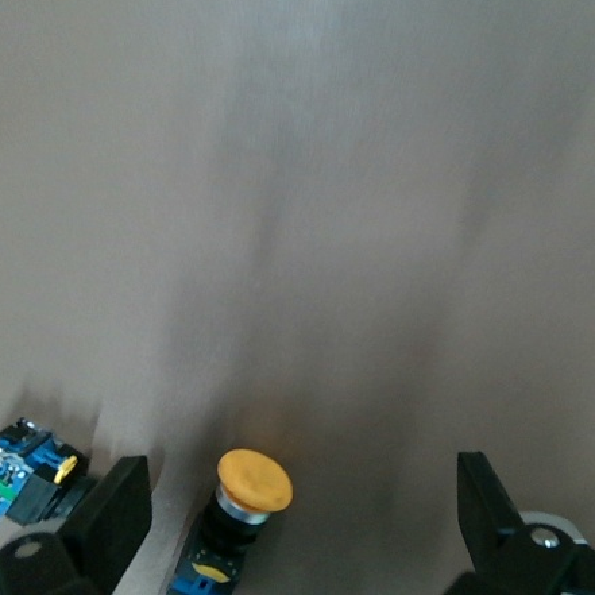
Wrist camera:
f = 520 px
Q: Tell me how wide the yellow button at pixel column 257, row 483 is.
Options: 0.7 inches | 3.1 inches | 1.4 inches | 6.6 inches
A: 1.4 inches
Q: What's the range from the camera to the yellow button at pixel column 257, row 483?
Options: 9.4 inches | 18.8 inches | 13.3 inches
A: 9.4 inches
